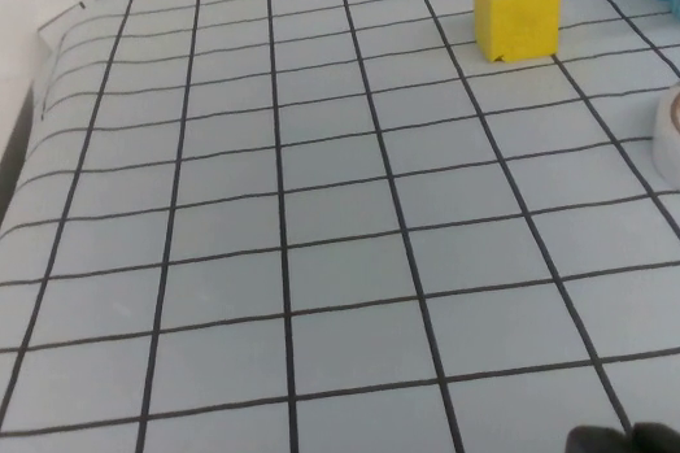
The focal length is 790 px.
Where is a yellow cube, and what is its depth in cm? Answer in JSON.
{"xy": [517, 0], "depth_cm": 40.3}
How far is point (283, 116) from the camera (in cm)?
41.3
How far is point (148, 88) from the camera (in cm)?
45.9
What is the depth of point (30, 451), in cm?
25.5
